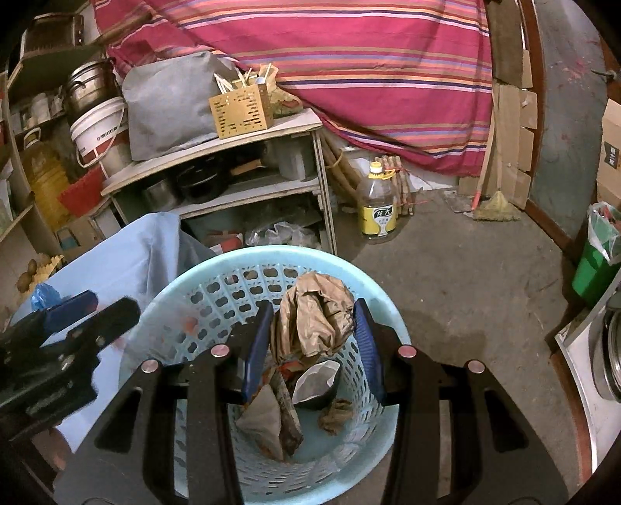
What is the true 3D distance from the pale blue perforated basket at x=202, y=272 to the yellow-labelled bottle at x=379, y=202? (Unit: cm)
Close to 79.9 cm.
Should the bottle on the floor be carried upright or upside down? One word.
Upright
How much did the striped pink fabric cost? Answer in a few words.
Can't tell from the photo.
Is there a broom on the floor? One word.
Yes
